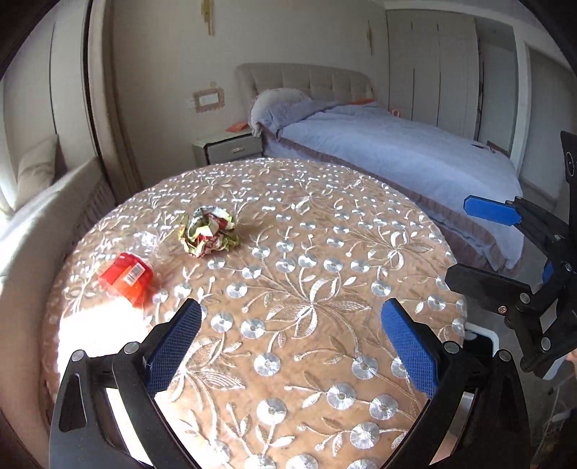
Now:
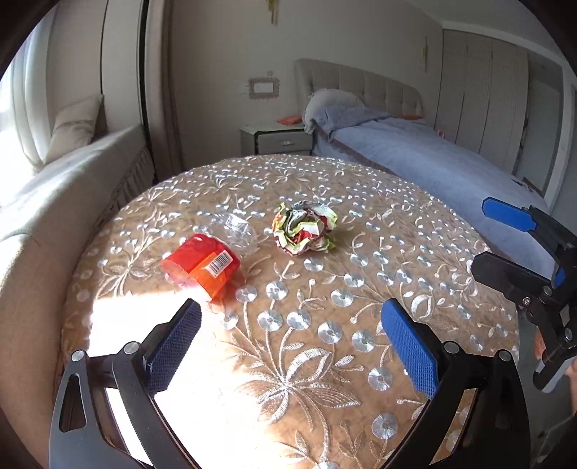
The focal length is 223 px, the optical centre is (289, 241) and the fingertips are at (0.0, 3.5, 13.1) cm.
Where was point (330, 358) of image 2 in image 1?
[219, 345]
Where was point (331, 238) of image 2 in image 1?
[233, 236]
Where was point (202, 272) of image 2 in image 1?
[121, 283]
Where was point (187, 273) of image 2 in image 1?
[111, 285]
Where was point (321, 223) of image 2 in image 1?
[214, 225]
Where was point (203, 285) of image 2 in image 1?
[122, 294]
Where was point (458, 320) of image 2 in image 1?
[372, 298]
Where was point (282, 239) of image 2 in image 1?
[185, 245]
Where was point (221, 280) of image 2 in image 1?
[137, 288]
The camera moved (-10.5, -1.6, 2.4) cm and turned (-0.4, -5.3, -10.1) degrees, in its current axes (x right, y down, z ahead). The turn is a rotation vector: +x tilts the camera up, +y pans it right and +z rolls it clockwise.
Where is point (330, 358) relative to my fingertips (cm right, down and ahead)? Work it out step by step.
Same point in image 1: (219, 345)
Lens distortion: too large to triangulate
Depth by eye ≈ 18.1 cm
Right of the camera ≈ 3.7 cm
Down from the camera ≈ 10.7 cm
From the fingertips = (right, down, depth) - fingertips = (3.7, 10.7, 18.1) - (0.0, 3.5, 13.1) = (3.7, 7.2, 5.0) cm
Between the fingers? no
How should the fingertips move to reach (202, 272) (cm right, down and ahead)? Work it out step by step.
Same point in image 1: (121, 283)
Lens distortion: too large to triangulate
Depth by eye ≈ 20.8 cm
Right of the camera ≈ -8.6 cm
Down from the camera ≈ 3.1 cm
From the fingertips = (right, down, depth) - fingertips = (-8.6, 3.1, 20.8) - (0.0, 3.5, 13.1) = (-8.6, -0.4, 7.7) cm
Between the fingers? no
